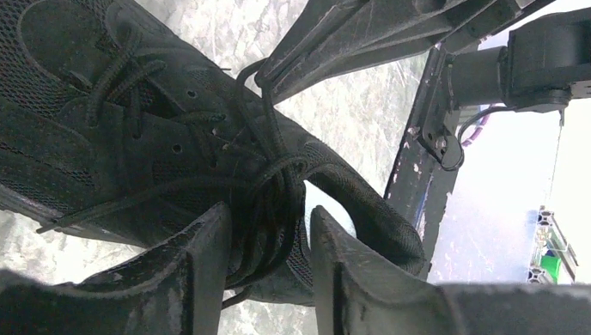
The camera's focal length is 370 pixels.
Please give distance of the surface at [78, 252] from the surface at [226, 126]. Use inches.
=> 4in
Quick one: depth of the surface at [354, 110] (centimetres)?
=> That's 34cm.
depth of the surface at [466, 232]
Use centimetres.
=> Around 50cm.
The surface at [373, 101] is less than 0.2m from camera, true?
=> No
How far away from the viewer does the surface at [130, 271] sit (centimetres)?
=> Close to 8cm.
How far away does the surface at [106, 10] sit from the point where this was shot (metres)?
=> 0.13m.
